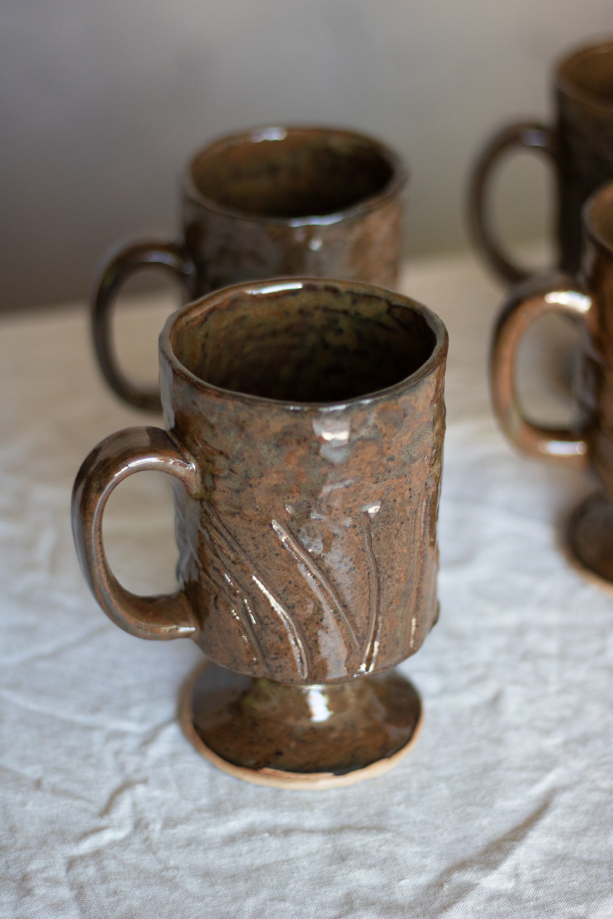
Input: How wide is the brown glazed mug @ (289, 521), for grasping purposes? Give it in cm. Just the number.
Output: 10.0
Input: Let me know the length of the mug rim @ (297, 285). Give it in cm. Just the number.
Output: 7.8
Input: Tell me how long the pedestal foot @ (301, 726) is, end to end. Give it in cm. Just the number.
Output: 7.0
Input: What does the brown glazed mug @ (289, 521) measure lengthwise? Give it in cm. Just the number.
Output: 14.0
